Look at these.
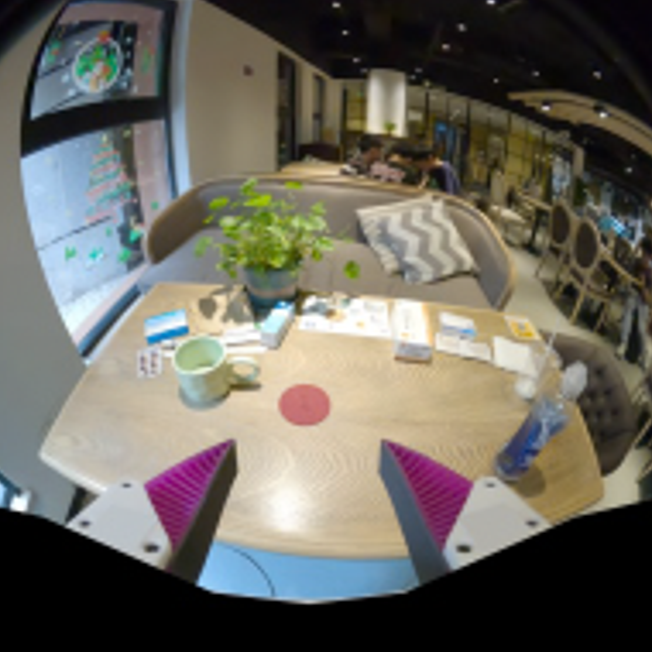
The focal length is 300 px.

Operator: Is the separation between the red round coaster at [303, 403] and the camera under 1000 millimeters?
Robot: Yes
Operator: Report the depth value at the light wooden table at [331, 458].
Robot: 432 millimeters
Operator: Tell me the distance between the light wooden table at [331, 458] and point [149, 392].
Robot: 361 millimeters
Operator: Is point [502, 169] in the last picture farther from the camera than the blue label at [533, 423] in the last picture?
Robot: Yes
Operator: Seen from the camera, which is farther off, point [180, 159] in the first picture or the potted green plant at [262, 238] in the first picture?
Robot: Point [180, 159] in the first picture
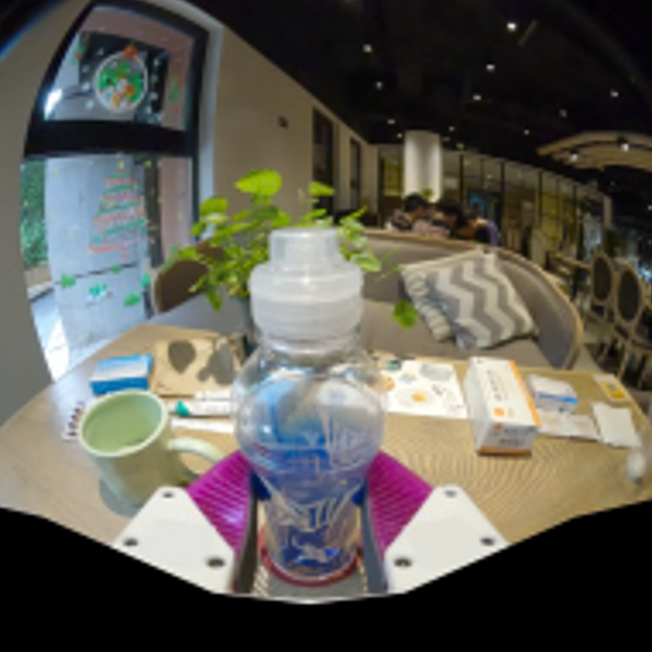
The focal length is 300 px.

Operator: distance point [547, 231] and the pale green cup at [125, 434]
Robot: 6932 millimeters
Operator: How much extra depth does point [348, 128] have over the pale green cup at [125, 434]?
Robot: 4079 millimeters
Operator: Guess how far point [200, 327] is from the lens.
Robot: 1007 millimeters
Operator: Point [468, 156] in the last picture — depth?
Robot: 4840 millimeters
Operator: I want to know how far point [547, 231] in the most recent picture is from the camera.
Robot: 4708 millimeters
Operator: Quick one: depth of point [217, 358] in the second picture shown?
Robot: 437 millimeters
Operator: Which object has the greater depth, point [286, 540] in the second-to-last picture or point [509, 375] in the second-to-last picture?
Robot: Point [509, 375] in the second-to-last picture
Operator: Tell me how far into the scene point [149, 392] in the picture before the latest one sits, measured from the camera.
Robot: 494 millimeters
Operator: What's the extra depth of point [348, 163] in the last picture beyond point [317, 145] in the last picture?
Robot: 1122 millimeters
